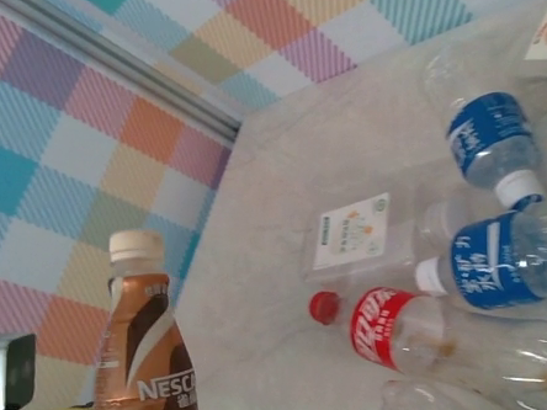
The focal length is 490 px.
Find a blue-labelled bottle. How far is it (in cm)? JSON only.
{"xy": [498, 155], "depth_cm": 35.9}
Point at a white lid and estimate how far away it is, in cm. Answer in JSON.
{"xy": [519, 185], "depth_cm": 34.9}
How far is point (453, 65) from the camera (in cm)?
41.8
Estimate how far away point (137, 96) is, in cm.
80.0
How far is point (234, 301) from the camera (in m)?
0.646
